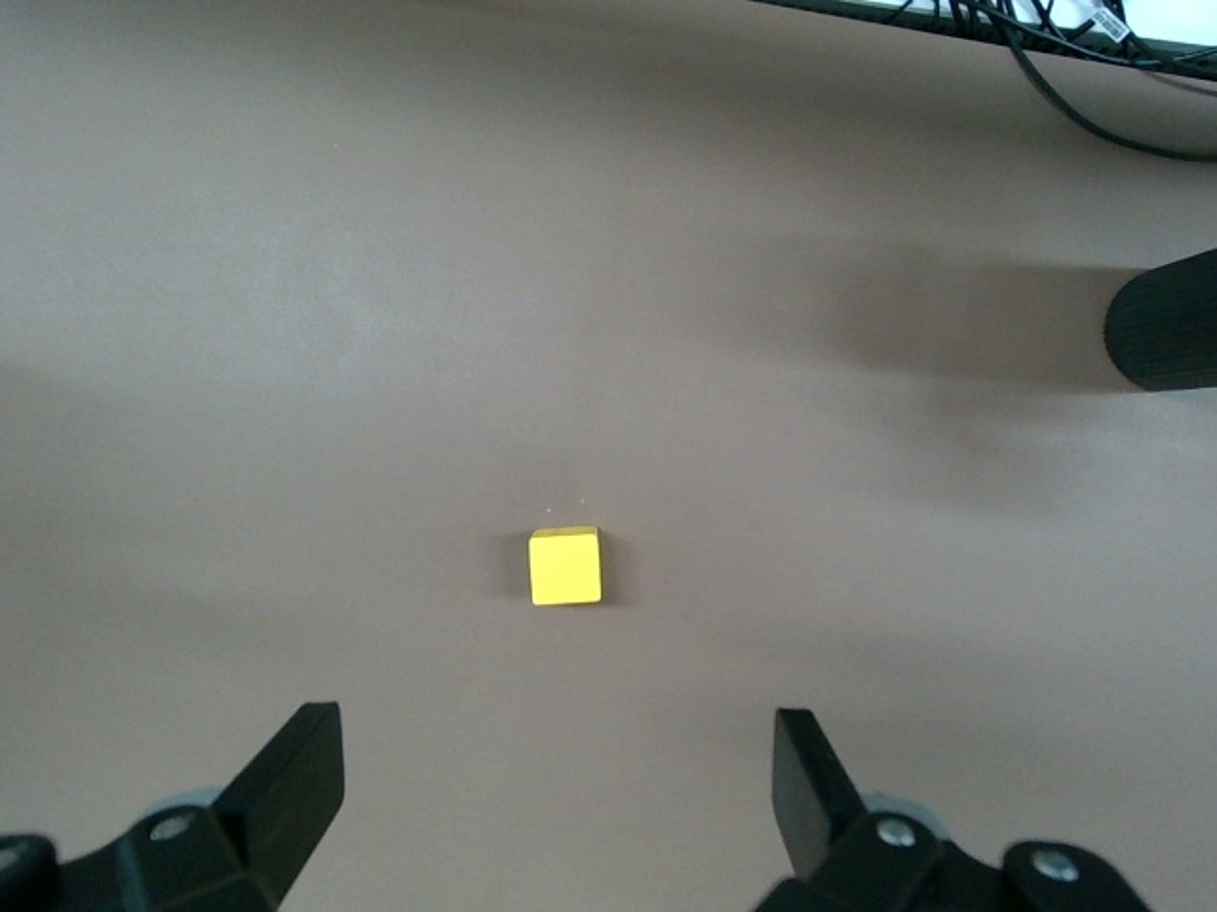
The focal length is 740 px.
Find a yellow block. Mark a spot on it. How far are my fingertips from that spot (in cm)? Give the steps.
Where the fingertips would meet: at (564, 726), depth ≈ 16.4 cm
Yellow block: at (563, 555), depth ≈ 52.6 cm
Forward = object depth - fingertip depth = 52.6 - 16.4 = 36.2 cm
Right of the fingertips ≈ -2.4 cm
Down from the fingertips ≈ 0.9 cm
Distance = √(forward² + right² + down²) = √(36.2² + (-2.4)² + 0.9²) = 36.3 cm
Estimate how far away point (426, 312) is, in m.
0.57
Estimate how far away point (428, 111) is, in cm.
56.9
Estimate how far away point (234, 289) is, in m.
0.57
